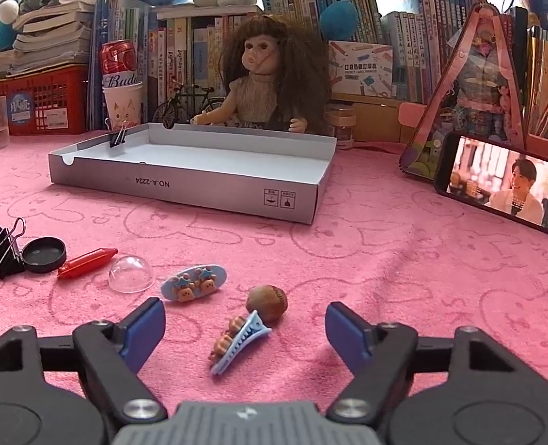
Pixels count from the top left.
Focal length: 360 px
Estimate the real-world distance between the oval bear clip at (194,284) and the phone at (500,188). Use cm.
Straight line: 35.8 centimeters.
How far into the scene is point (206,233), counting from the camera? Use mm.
Approximately 281 millimeters.
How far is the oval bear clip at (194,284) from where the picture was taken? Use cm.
Estimated at 20.1 centimeters.
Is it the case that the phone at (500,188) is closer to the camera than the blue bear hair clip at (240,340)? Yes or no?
no
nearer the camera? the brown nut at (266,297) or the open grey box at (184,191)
The brown nut is the nearer one.
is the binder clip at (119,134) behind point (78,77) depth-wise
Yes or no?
no
